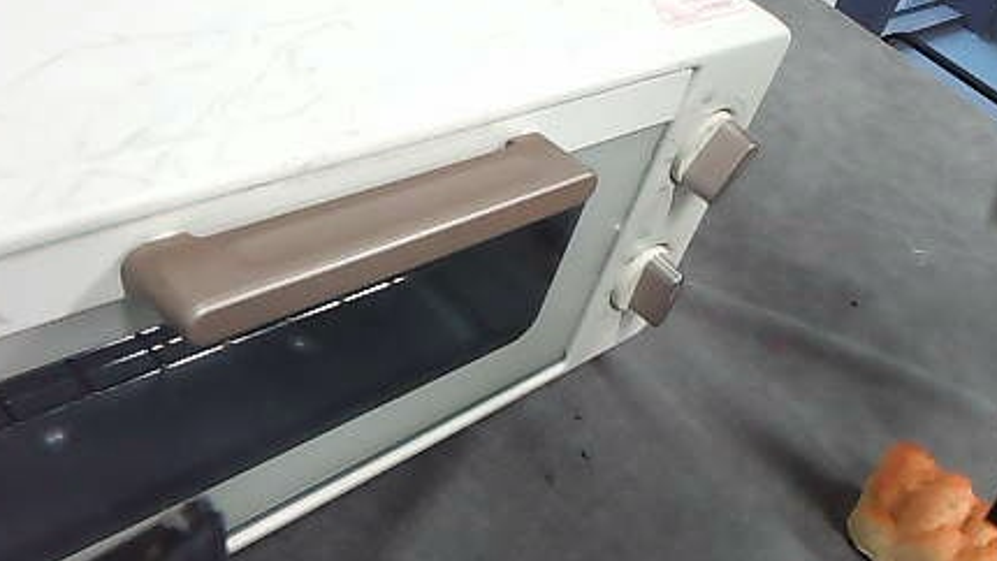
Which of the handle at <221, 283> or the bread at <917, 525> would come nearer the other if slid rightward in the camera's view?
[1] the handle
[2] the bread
[1] the handle

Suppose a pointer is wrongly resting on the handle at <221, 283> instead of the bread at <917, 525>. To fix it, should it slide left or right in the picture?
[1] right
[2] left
[1] right

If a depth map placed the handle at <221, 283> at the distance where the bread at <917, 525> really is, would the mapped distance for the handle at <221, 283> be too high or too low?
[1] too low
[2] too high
[2] too high

